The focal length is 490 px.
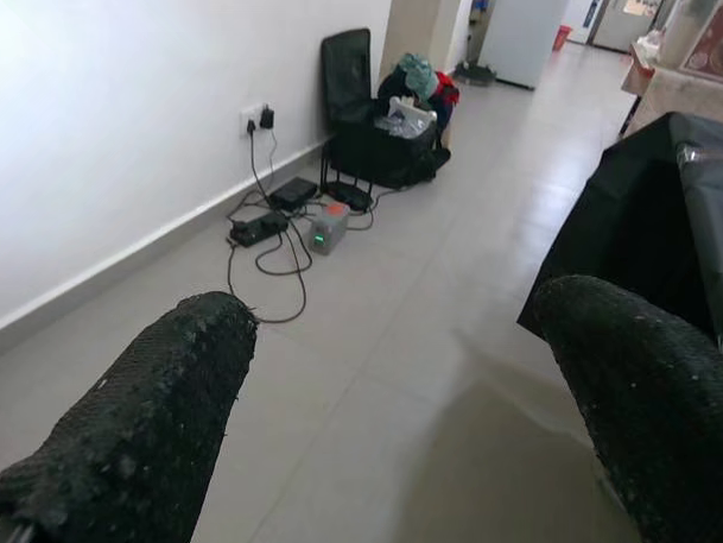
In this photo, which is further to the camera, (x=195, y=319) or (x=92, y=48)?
(x=92, y=48)

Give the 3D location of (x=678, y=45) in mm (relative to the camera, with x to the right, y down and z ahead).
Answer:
(761, -542, 1137)

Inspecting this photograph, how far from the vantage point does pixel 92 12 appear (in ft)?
2.926

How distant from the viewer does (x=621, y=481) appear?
7.4 centimetres

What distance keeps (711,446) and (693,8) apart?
4.692 feet

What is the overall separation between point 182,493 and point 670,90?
1373 mm

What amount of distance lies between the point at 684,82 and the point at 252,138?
1.170 meters

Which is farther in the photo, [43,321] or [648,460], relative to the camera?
[43,321]

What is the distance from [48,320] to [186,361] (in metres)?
1.180

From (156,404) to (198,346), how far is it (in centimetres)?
1.4

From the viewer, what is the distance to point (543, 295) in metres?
0.100

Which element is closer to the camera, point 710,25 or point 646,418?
point 646,418

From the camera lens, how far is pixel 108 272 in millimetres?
1162

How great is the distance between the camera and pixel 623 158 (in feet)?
2.686

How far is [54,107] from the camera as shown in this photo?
89.7 centimetres

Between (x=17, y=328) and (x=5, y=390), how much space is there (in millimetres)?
131

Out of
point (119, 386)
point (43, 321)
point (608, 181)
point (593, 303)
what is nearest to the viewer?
point (119, 386)

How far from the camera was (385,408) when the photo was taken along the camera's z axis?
1027mm

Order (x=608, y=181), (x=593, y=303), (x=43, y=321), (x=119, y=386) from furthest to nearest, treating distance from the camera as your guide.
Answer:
(x=43, y=321) → (x=608, y=181) → (x=593, y=303) → (x=119, y=386)

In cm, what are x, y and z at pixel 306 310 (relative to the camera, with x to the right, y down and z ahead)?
(-13.8, 10.1, 123.0)

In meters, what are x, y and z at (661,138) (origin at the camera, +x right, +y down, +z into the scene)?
(0.473, -0.209, 0.746)

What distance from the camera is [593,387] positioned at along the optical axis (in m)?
0.081

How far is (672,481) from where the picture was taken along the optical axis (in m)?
0.064
